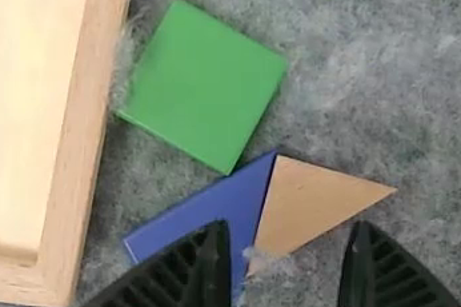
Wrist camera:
> If someone named the wrong side of the small tan triangle at (311, 199) for the green square from the camera's view, which side would a correction say: left or right?
Left.
> Suppose a straight sweep across the picture passes the small tan triangle at (311, 199) and then the blue triangle at (235, 199). Does it end on the left or right side?
Left.
